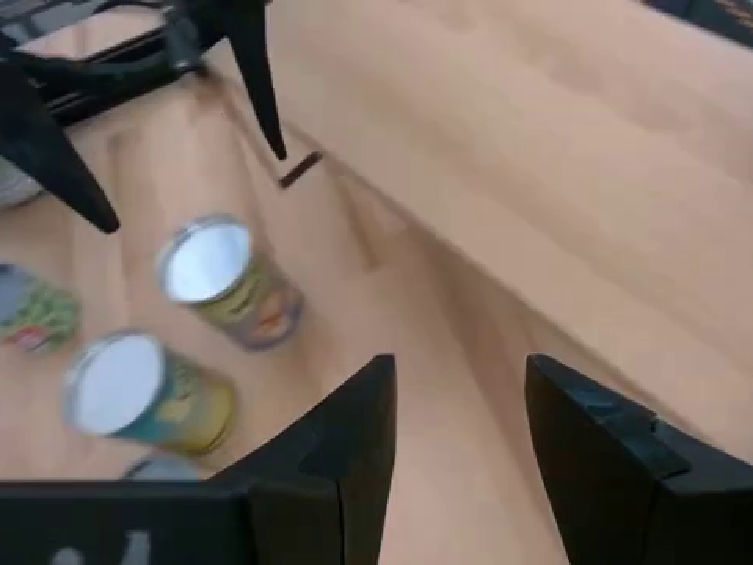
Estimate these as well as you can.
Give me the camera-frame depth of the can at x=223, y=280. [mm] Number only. 333
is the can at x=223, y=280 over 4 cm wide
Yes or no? yes
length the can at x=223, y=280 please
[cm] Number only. 11.1
